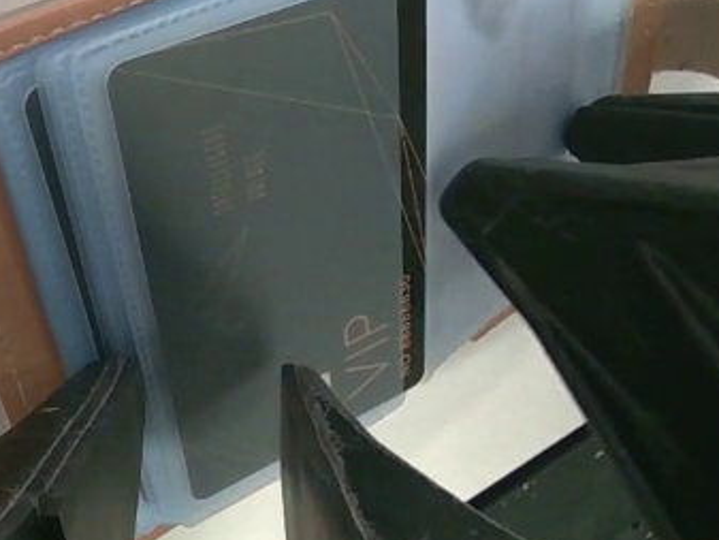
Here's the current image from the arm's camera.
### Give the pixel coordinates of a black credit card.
<276, 225>

